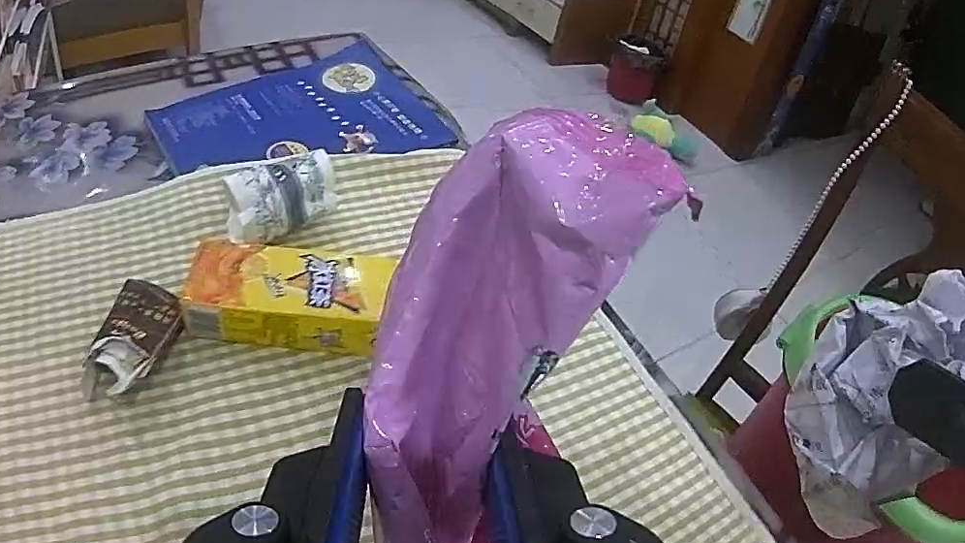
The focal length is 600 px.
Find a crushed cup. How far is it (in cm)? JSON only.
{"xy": [278, 194], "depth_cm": 40.3}
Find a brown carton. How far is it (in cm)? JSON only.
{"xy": [135, 332], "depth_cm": 32.5}
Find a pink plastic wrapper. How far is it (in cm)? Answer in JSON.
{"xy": [502, 291], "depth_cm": 9.4}
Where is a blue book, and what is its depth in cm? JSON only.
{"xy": [298, 112], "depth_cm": 54.8}
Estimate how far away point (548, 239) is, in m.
0.09
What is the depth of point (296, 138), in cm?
52.1
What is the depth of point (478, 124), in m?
2.05
